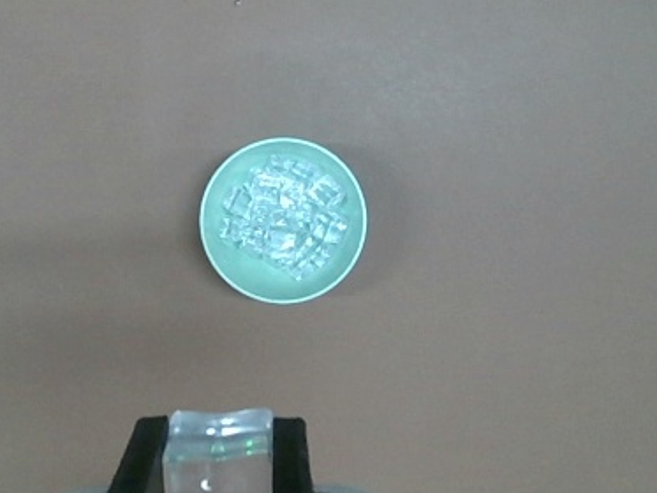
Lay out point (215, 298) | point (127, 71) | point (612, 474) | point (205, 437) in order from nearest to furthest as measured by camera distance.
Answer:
1. point (205, 437)
2. point (127, 71)
3. point (215, 298)
4. point (612, 474)

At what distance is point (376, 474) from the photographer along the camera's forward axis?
64.2cm

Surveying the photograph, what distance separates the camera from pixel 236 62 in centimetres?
57.4

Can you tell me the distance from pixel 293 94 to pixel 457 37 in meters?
0.148

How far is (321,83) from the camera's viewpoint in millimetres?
582

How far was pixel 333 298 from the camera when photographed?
612mm

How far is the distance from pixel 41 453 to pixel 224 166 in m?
0.323

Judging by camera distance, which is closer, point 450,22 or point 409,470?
point 450,22

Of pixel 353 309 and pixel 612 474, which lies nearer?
pixel 353 309

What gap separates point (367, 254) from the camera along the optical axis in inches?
23.94

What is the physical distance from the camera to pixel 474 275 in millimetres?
618

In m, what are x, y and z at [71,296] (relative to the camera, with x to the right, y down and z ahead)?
(-0.231, 0.045, 0.596)

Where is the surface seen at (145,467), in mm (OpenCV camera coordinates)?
(-37, 44, 136)

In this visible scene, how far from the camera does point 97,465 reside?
623mm

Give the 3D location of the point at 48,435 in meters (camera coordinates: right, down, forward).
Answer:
(-0.258, 0.174, 0.615)

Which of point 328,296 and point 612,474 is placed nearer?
point 328,296

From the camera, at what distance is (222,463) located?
14.6cm

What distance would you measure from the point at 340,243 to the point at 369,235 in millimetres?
43

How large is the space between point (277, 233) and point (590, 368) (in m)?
0.308

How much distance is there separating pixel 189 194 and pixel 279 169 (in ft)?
0.281

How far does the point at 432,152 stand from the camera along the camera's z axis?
598mm

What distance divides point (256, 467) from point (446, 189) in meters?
0.483

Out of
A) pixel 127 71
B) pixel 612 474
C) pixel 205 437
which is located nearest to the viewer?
pixel 205 437
